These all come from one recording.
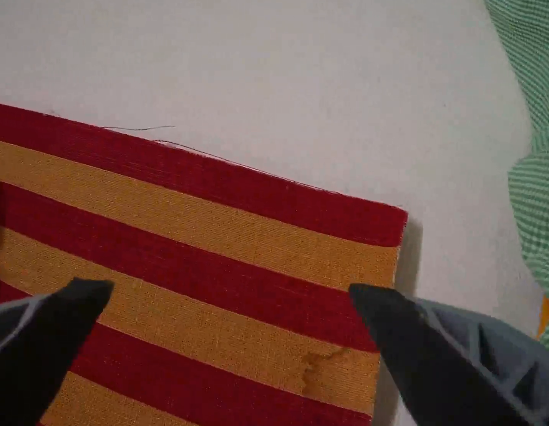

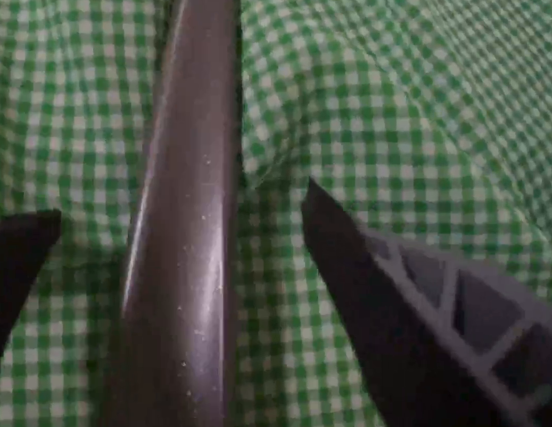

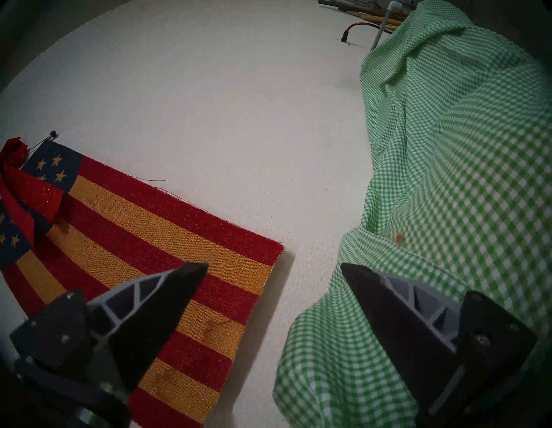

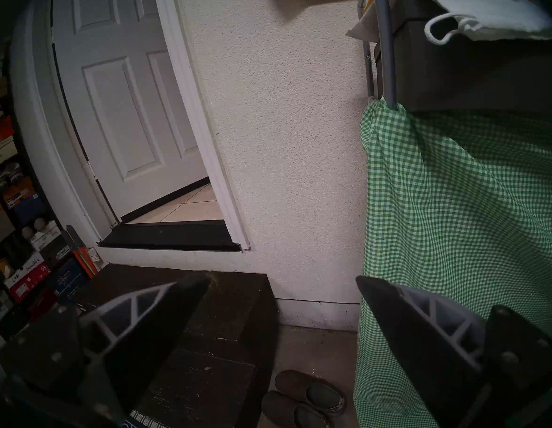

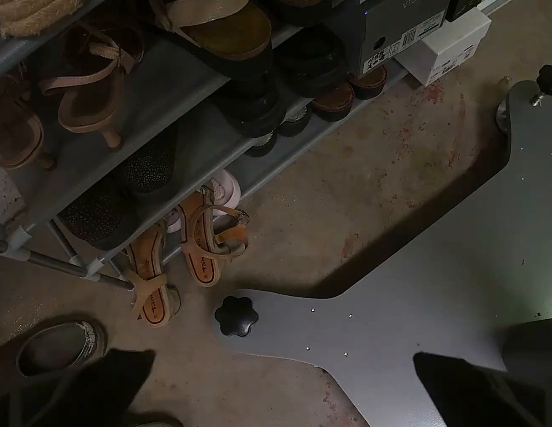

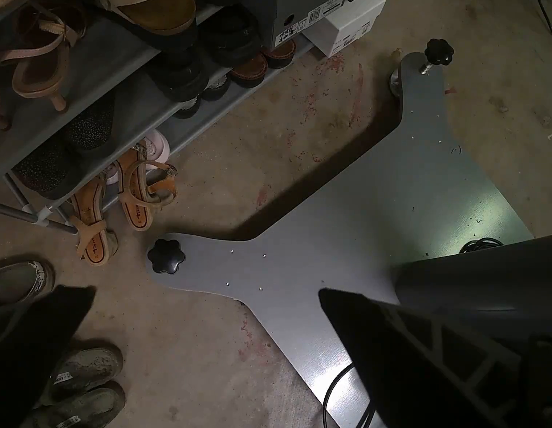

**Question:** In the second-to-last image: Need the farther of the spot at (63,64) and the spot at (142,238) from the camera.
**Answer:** the spot at (142,238)

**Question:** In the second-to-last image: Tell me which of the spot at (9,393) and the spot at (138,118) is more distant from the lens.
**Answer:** the spot at (138,118)

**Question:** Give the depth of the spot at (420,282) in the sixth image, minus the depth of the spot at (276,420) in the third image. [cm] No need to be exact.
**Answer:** 34 centimeters

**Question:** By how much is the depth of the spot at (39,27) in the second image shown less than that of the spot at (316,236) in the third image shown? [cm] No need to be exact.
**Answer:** 27 centimeters

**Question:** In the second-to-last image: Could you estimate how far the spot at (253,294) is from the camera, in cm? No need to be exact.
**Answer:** approx. 63 centimeters

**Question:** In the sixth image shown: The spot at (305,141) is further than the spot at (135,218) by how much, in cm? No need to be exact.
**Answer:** approx. 13 centimeters

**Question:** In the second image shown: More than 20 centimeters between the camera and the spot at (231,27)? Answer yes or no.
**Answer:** no

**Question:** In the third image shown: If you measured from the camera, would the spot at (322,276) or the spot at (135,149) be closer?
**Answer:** the spot at (322,276)

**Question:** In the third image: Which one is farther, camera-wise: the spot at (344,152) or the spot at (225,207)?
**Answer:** the spot at (344,152)

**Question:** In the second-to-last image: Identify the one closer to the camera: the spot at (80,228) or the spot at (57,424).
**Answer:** the spot at (57,424)

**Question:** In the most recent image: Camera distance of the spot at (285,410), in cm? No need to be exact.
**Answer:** approx. 68 centimeters

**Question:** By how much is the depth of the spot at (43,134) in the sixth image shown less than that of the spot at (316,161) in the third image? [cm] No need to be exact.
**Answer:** 15 centimeters

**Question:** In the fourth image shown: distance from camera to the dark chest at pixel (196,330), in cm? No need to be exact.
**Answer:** approx. 68 centimeters

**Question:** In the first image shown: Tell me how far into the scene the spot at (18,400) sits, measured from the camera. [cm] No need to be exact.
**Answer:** approx. 7 centimeters

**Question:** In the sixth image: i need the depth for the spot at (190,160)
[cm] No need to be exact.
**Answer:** approx. 74 centimeters

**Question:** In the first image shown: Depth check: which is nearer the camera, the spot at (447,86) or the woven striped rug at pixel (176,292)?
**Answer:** the woven striped rug at pixel (176,292)

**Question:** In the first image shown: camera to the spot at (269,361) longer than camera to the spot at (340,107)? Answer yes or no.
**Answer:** no

